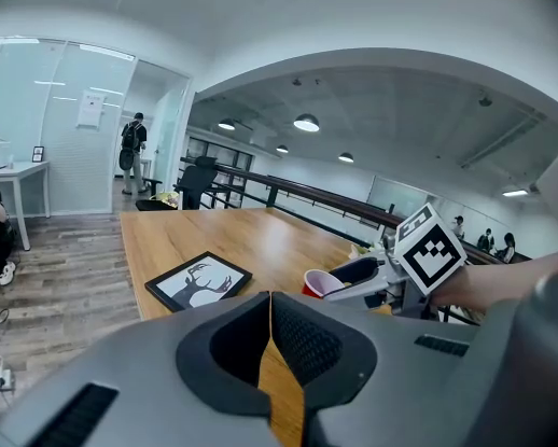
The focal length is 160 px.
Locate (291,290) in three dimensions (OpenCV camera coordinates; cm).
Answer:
(3.4, 17.7, 41.7)

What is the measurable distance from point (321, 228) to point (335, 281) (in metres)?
0.835

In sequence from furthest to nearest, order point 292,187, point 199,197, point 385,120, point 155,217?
point 385,120
point 199,197
point 292,187
point 155,217

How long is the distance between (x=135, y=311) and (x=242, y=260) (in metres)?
1.135

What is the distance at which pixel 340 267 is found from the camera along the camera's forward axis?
0.281 m

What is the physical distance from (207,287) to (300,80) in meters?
4.211

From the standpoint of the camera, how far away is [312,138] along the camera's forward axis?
543.7 centimetres

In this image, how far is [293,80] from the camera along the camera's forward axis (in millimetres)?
2896

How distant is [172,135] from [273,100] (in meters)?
3.062

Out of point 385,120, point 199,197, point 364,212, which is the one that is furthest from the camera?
point 385,120

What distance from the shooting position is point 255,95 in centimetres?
376.8

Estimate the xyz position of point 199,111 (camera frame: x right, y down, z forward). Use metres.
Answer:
(-2.560, -3.678, 4.293)

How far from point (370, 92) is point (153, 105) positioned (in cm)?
507.0

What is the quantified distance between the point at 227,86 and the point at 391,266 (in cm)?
281.0

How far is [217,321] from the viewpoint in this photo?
0.067 meters

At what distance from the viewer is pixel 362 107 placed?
10.407 feet

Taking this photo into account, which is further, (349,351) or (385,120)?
(385,120)

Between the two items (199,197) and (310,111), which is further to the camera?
(310,111)

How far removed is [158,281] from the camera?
28.6 cm

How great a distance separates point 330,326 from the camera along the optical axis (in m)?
0.065

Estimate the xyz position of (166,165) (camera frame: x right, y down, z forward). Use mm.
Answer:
(-2001, -1032, 2418)

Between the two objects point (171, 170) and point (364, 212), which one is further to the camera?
point (171, 170)

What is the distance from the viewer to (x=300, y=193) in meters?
1.285
